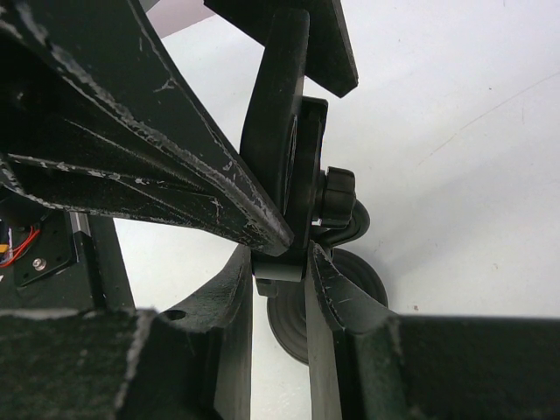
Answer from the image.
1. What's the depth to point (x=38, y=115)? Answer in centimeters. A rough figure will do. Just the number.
9
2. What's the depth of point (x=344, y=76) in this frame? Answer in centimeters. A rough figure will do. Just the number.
16
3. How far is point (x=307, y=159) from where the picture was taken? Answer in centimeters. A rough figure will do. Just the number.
16
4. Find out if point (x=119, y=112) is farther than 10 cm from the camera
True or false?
False
